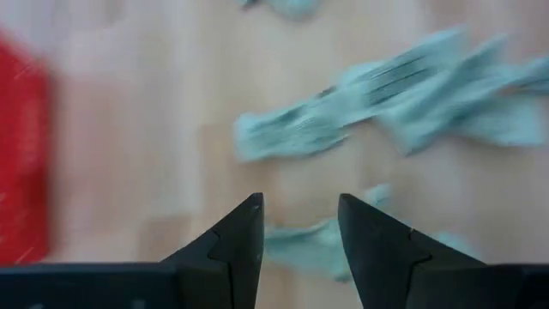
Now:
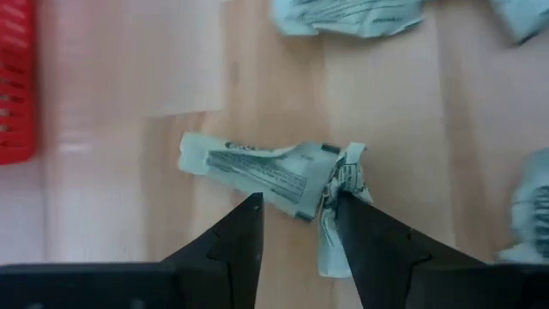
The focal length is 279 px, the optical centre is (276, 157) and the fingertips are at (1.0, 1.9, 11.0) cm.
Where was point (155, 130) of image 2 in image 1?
[149, 232]
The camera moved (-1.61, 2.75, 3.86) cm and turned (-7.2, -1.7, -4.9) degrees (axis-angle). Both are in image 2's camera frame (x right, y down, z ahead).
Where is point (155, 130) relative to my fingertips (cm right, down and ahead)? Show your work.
Match in image 1: (149, 232)
Lens distortion: small
With the camera's turn undone = (149, 232) rotated by (7.2, 1.7, 4.9) degrees = (157, 185)
Shift in y = 185 − 130 = 55 px
Pixels from centre = 185 − 157 = 28 px
Depth = (focal length × move down − pixels from centre × move ahead) ÷ shift = (279 × 2.75 − 28 × 3.86) ÷ 55 = (767.25 − 108.08) ÷ 55 = 659.17 ÷ 55 = 12.0 cm
Right of the camera = (x − centre x) × depth ÷ focal length = (155 − 276) × 12.0 ÷ 279 = -5.2 cm
Down from the camera = (y − centre y) × depth ÷ focal length = (130 − 157) × 12.0 ÷ 279 = -1.2 cm
Offset = (right, down, depth) − fingertips = (-5.2, -1.2, 12.0) − (1.0, 1.9, 11.0) = (-6.2, -3.1, 1.0) cm
Between the fingers? no
